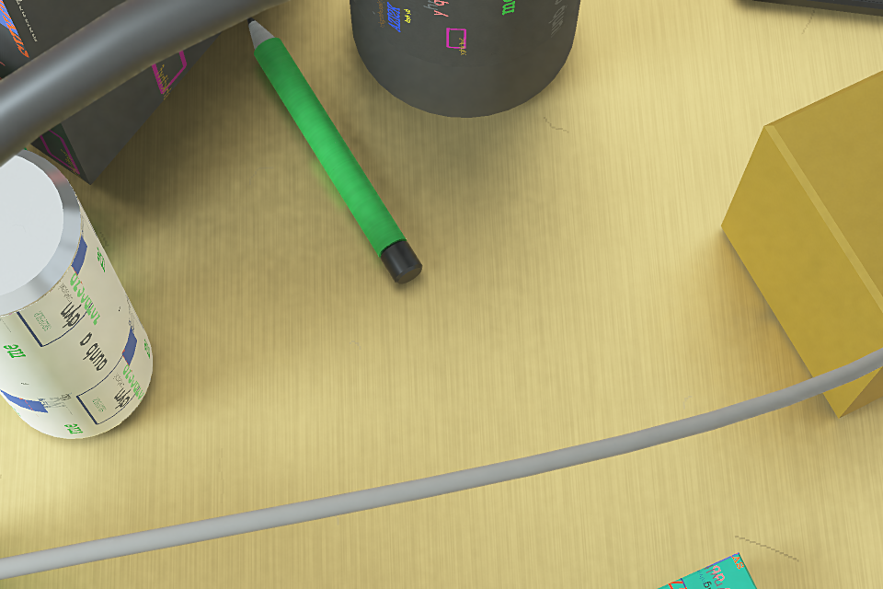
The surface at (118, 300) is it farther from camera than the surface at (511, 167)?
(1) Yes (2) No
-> 2
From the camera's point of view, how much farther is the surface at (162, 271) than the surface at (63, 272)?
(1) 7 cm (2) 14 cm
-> 2
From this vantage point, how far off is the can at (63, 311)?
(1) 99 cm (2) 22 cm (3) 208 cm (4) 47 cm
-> 4
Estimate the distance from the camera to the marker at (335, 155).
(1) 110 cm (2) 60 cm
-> 2
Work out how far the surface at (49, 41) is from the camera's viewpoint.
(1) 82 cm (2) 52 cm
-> 2
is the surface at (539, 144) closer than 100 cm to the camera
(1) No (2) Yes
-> 2
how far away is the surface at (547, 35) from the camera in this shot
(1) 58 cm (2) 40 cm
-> 1
